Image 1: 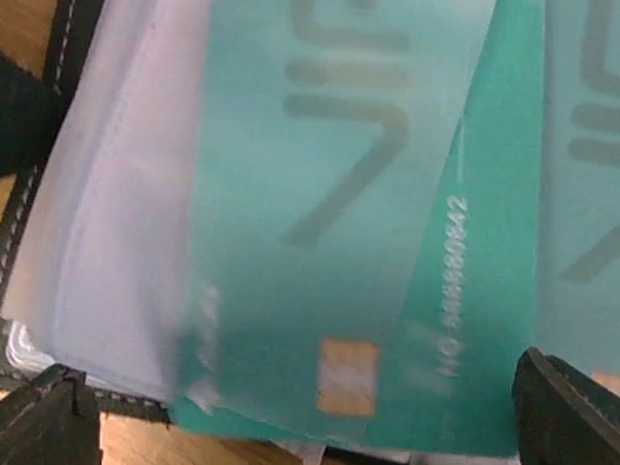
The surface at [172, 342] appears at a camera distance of 4.1 inches.
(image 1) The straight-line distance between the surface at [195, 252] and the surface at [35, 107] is 1.5 inches.
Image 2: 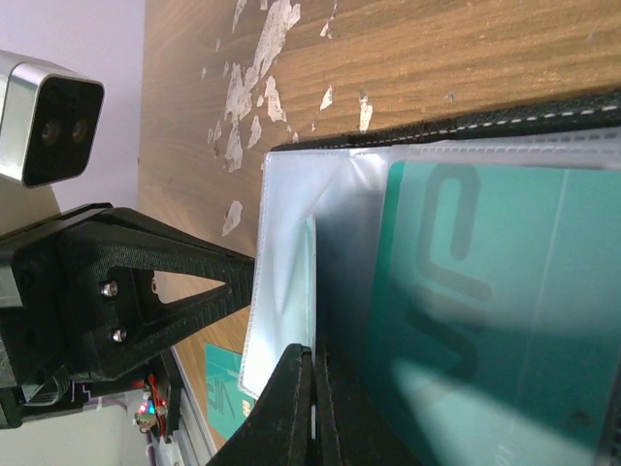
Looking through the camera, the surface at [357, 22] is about 4.8 inches away.
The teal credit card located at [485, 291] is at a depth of 2.7 inches.
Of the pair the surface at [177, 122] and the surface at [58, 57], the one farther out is the surface at [58, 57].
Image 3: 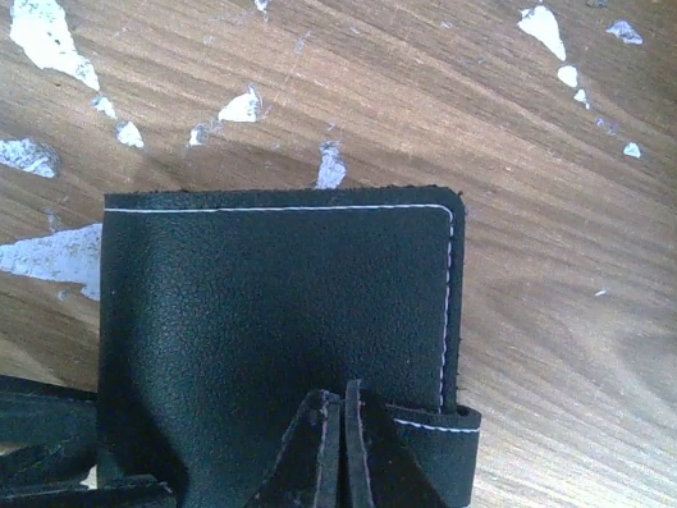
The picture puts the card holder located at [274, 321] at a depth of 3.9 inches.
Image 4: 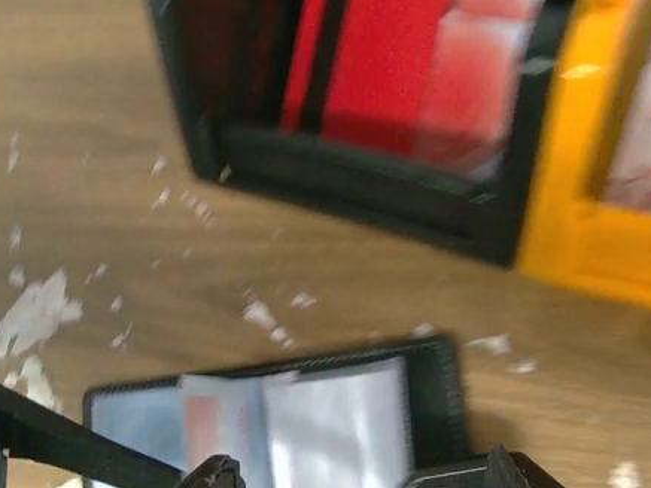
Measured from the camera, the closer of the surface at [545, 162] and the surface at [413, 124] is the surface at [545, 162].
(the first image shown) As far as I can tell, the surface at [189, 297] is 4.1 inches from the camera.
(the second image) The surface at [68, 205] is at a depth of 23.2 inches.
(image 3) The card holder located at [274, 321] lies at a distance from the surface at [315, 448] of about 1.3 inches.
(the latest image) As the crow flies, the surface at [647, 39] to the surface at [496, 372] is 4.7 inches.
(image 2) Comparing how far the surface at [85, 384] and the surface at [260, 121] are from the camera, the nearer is the surface at [260, 121].
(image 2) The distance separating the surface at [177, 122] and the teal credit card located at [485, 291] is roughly 13.4 inches.
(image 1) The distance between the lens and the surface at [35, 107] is 4.3 inches.
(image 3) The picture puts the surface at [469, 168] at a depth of 4.5 inches.
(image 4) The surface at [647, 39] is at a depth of 7.2 inches.
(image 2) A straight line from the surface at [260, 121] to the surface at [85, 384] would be 12.7 inches long.
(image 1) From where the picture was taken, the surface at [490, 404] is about 4.1 inches away.
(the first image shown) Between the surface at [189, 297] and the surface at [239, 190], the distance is 0.7 inches.
